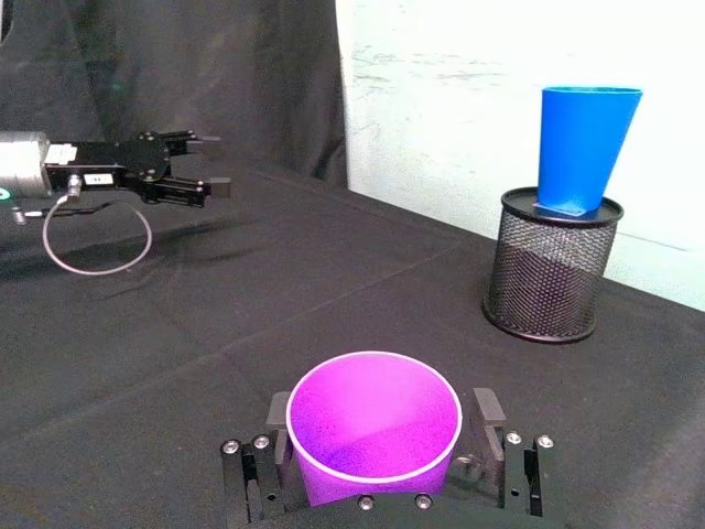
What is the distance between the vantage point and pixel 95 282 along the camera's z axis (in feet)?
1.379

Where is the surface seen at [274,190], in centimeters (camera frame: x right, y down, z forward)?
(-12.3, -12.1, 69.9)

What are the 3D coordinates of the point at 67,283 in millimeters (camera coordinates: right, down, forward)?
(-276, 18, 419)

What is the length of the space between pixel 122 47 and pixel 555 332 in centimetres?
80.2

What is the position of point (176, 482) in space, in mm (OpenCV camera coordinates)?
(-91, 113, 225)

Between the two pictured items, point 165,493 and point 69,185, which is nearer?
point 165,493

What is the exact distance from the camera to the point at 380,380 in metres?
0.164

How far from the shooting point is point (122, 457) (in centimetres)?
23.8

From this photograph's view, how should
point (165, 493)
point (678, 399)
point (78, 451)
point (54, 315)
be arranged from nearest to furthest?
point (165, 493) < point (78, 451) < point (678, 399) < point (54, 315)

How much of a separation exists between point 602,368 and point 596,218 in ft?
0.343

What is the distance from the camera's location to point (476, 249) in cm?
48.2

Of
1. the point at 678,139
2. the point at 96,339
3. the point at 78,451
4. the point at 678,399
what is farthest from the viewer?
the point at 678,139

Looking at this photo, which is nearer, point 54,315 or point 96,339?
point 96,339

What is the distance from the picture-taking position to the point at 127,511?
0.689 ft

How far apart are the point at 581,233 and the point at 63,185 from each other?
41.1cm

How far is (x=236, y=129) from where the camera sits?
89.4 cm

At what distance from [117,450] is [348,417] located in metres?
0.158

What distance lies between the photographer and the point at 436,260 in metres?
0.459

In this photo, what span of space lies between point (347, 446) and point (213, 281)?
0.292 m

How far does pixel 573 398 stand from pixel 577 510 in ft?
0.270

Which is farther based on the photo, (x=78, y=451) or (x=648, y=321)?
(x=648, y=321)

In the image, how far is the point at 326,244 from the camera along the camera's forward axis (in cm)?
50.4

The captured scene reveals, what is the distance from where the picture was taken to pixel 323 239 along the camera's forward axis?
0.518 meters
